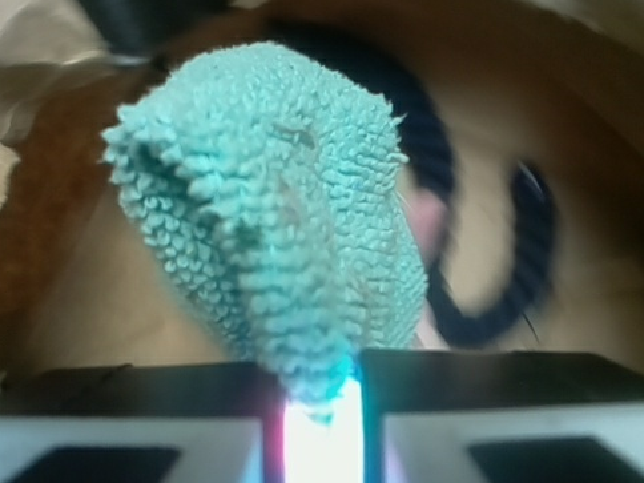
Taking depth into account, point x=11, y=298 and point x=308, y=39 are 15.6 cm apart.
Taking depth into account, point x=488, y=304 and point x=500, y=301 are 0.5 cm apart.
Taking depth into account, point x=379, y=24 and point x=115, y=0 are 9.8 cm apart.
